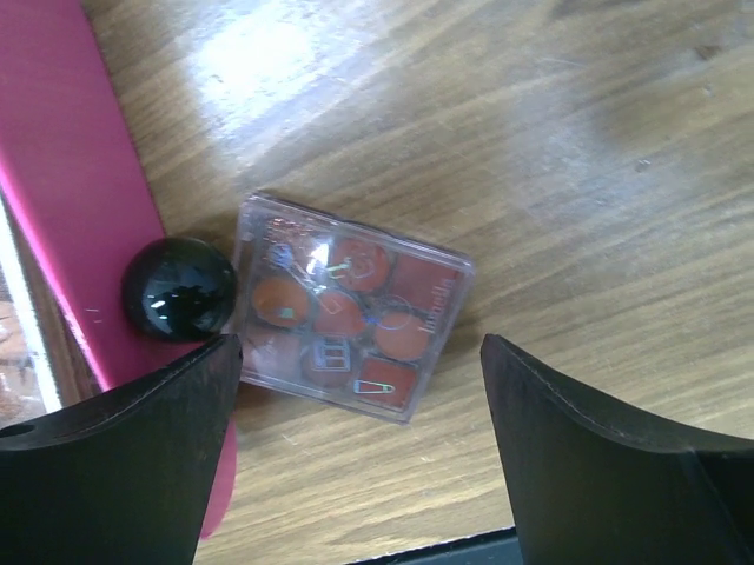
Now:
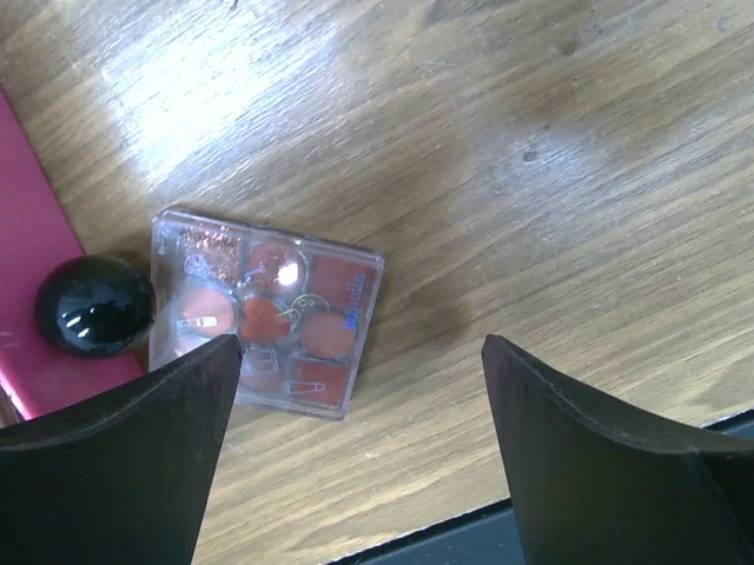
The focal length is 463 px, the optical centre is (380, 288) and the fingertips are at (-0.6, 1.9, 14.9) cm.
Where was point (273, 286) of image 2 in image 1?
[357, 283]
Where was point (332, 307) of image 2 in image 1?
[414, 309]
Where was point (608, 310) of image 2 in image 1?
[700, 335]
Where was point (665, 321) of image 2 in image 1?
out of view
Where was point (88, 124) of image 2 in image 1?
[184, 100]
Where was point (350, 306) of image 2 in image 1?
[431, 310]
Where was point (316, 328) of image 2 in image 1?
[393, 329]
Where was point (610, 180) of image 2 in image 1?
[727, 199]
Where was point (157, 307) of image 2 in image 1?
[237, 295]
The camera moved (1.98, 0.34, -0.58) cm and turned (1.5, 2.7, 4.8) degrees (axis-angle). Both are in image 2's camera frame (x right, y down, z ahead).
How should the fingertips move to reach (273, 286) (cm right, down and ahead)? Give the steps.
Match in image 1: (357, 283)
Lens distortion: small
With the camera's turn undone = (357, 283) rotated by (-1.5, -2.7, -4.8) degrees = (335, 298)
Parallax in x = 335 − 273 = 62 px
Pixels from centre = 335 − 380 = -45 px
Depth = (focal length × move right − pixels from centre × move ahead) ÷ parallax = (463 × 1.98 − (-45) × (-0.58)) ÷ 62 = (916.74 − 26.1) ÷ 62 = 890.64 ÷ 62 = 14.4 cm
Right of the camera = (x − centre x) × depth ÷ focal length = (273 − 380) × 14.4 ÷ 463 = -3.3 cm
Down from the camera = (y − centre y) × depth ÷ focal length = (286 − 288) × 14.4 ÷ 463 = -0.1 cm
Offset = (right, down, depth) − fingertips = (-3.3, -0.1, 14.4) − (-0.6, 1.9, 14.9) = (-2.7, -2.0, -0.5) cm
Would closing now pinch that exact spot? maybe
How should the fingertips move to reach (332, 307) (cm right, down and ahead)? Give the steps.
Match in image 1: (414, 309)
Lens distortion: small
With the camera's turn undone = (414, 309) rotated by (-1.5, -2.7, -4.8) degrees = (394, 319)
Parallax in x = 394 − 332 = 62 px
Pixels from centre = 394 − 380 = 14 px
Depth = (focal length × move right − pixels from centre × move ahead) ÷ parallax = (463 × 1.98 − 14 × (-0.58)) ÷ 62 = (916.74 − (-8.12)) ÷ 62 = 924.86 ÷ 62 = 14.9 cm
Right of the camera = (x − centre x) × depth ÷ focal length = (332 − 380) × 14.9 ÷ 463 = -1.5 cm
Down from the camera = (y − centre y) × depth ÷ focal length = (307 − 288) × 14.9 ÷ 463 = 0.6 cm
Offset = (right, down, depth) − fingertips = (-1.5, 0.6, 14.9) − (-0.6, 1.9, 14.9) = (-0.9, -1.3, 0.0) cm
Would closing now pinch that exact spot? maybe
